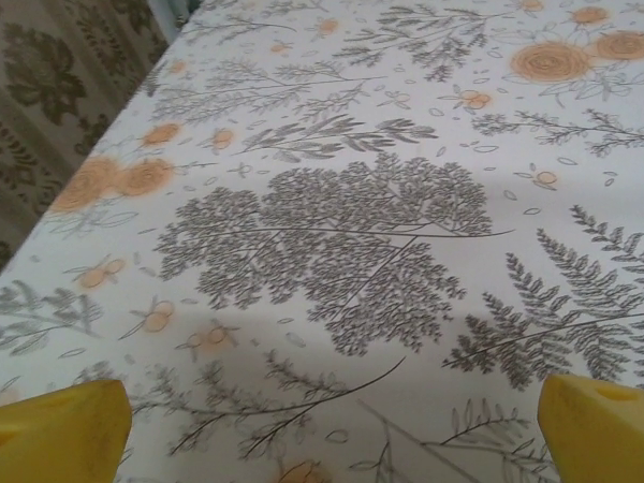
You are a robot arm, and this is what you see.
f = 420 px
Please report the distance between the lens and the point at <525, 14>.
269 mm
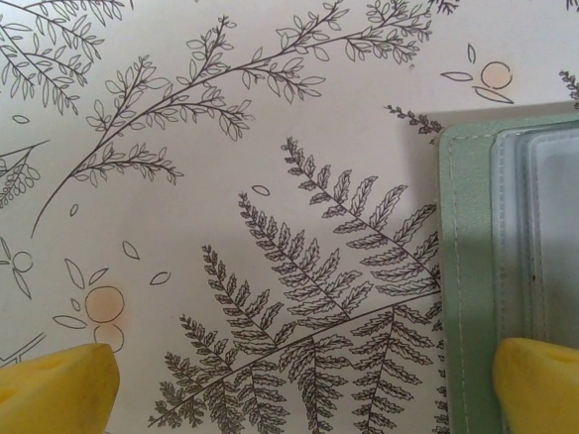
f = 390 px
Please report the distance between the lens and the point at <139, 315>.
113 mm
